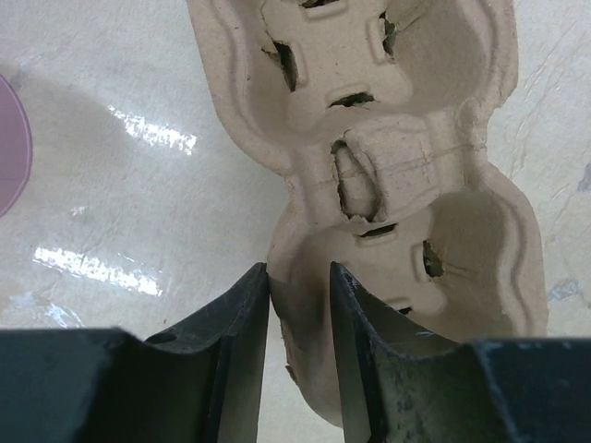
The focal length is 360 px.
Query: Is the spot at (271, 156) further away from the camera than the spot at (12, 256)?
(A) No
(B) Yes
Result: (A) No
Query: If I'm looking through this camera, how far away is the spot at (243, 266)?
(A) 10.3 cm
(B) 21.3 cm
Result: (B) 21.3 cm
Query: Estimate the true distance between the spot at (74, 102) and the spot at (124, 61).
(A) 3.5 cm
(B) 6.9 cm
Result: (A) 3.5 cm
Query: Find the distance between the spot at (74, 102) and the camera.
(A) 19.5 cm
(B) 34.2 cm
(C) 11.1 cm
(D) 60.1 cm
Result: (A) 19.5 cm
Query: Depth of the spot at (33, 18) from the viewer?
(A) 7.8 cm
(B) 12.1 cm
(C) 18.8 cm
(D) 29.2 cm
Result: (C) 18.8 cm
